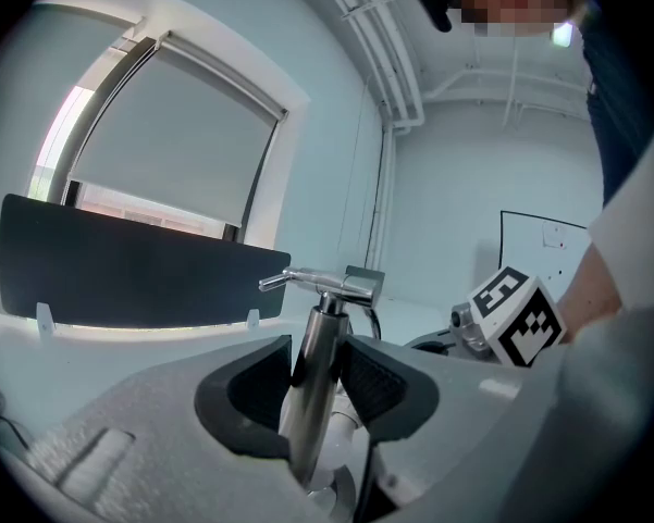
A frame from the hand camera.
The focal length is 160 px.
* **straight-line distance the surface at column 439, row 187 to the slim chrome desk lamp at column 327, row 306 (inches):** 80.0
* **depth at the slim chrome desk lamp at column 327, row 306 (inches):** 3.7
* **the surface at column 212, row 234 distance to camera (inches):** 26.7
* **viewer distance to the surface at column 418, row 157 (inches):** 63.3
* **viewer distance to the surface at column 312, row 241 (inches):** 31.9
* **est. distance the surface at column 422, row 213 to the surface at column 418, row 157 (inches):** 28.9
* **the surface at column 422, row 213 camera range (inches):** 61.8
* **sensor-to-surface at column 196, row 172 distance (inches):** 19.0
